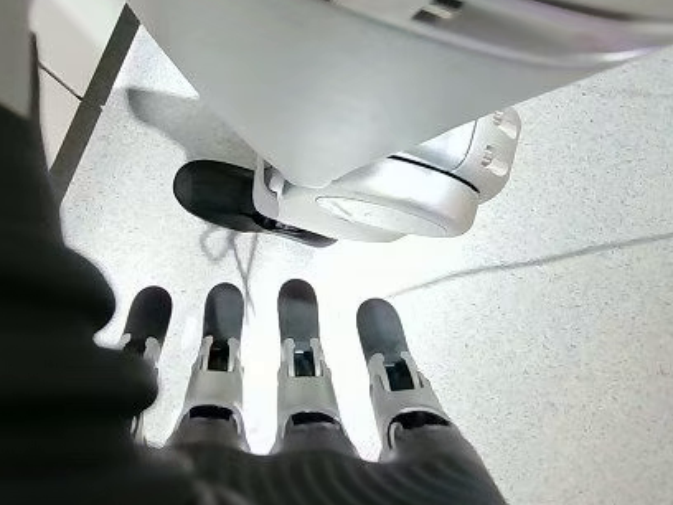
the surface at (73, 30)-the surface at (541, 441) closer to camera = surface at (73, 30)
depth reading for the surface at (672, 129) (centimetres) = 60
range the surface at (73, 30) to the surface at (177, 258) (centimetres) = 24
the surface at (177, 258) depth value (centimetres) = 52
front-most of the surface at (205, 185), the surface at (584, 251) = surface at (205, 185)
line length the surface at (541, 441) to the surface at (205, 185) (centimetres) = 41
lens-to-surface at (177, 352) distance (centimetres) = 51
